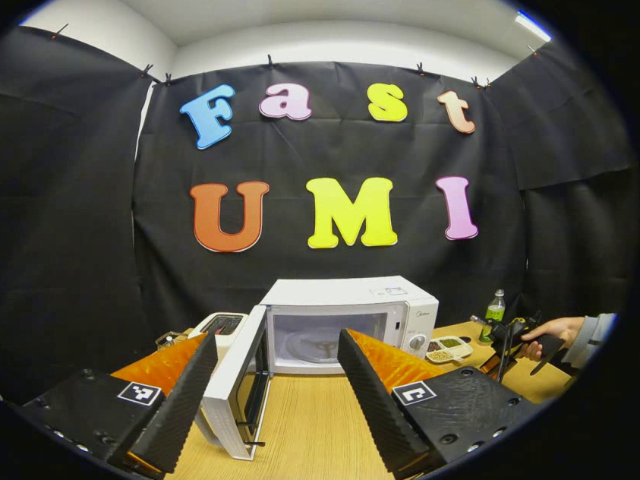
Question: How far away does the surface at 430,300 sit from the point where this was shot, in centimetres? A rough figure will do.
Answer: 49 centimetres

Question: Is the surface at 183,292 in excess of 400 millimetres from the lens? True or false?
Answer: true

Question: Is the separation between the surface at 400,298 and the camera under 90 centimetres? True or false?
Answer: true

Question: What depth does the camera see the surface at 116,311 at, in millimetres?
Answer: 661 millimetres

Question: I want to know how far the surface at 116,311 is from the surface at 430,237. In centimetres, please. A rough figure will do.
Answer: 129 centimetres

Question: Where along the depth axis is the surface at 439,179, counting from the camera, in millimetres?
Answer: 903 millimetres

